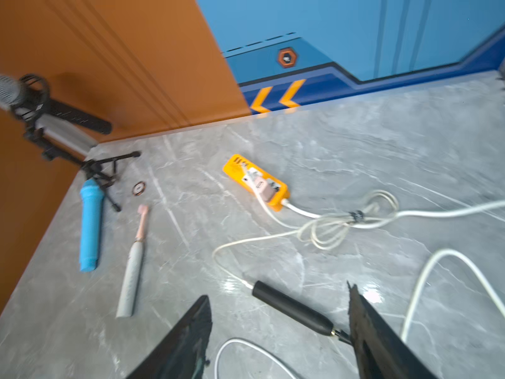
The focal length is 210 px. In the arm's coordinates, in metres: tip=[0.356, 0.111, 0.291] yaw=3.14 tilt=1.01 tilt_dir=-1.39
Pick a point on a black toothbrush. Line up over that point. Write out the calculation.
Black toothbrush: pixel (293, 308)
Going straight down, the gripper lands at: (332, 314)
Gap right in the image ≈ -0.057 m
Gap up in the image ≈ 0.007 m
Image right, in the arm's axes = (cos(yaw), sin(yaw)) = (cos(3.14), sin(3.14)) = (-1.000, 0.002)
Image up, in the arm's axes = (-sin(yaw), cos(yaw)) = (-0.002, -1.000)
Move = gap right × image right + gap up × image up = -0.057 × (-1.000, 0.002) + 0.007 × (-0.002, -1.000) = (0.057, -0.007) m
New position = tip + move = (0.356, 0.111) + (0.057, -0.007) = (0.413, 0.104) m
Distance to move = √(0.057² + (-0.007)²) = 0.057 m
Lined up before the move (within 0.02 m)? 0.057 ≥ 0.02, so no
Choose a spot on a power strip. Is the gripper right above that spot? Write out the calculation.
Power strip: pixel (232, 171)
Going straight down, the gripper lands at: (332, 314)
Gap right in the image ≈ -0.185 m
Gap up in the image ≈ 0.255 m
Image right, in the arm's axes = (cos(yaw), sin(yaw)) = (cos(3.14), sin(3.14)) = (-1.000, 0.002)
Image up, in the arm's axes = (-sin(yaw), cos(yaw)) = (-0.002, -1.000)
Move = gap right × image right + gap up × image up = -0.185 × (-1.000, 0.002) + 0.255 × (-0.002, -1.000) = (0.184, -0.255) m
New position = tip + move = (0.356, 0.111) + (0.184, -0.255) = (0.540, -0.144) m
Distance to move = √(0.184² + (-0.255)²) = 0.314 m
Lined up (within 0.02 m)? 0.314 ≥ 0.02, so no
